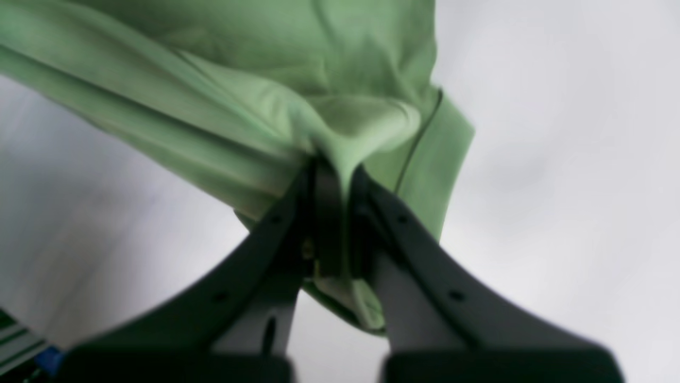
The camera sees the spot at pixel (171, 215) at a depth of 202 mm.
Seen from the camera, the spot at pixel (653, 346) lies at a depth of 214 mm.
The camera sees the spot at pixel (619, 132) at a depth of 211 mm.
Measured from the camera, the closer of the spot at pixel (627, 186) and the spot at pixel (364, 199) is the spot at pixel (364, 199).
